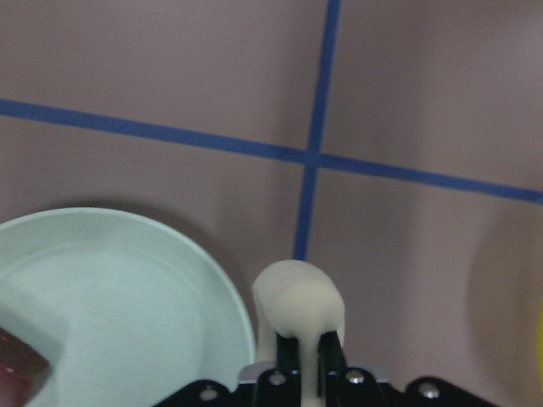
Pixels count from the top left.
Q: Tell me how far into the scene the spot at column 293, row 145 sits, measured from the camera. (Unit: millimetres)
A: 260 mm.
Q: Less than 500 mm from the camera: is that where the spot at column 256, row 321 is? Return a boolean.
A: True
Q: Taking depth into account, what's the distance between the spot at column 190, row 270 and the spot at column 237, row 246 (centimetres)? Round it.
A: 3 cm.
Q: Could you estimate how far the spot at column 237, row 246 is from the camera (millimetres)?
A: 251 mm.
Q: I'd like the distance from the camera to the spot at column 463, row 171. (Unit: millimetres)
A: 286 mm.
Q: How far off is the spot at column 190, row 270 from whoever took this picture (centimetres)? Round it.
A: 24 cm.
